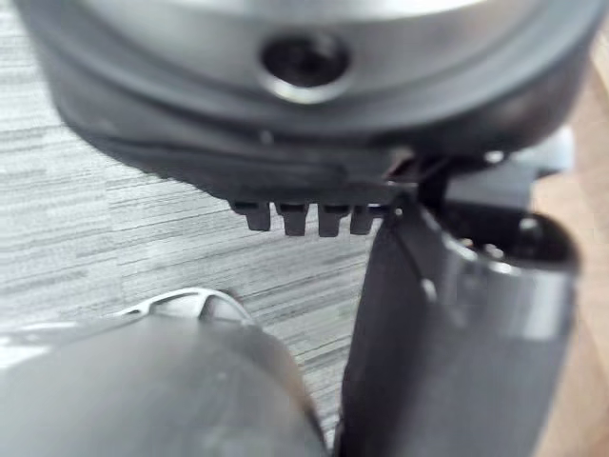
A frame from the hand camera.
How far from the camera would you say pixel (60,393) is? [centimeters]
7.2cm

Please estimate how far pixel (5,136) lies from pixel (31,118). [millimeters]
57mm

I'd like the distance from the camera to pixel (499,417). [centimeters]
4.0cm

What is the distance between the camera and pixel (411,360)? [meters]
0.048m

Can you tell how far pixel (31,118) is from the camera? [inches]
21.1in

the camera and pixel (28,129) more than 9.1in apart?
yep

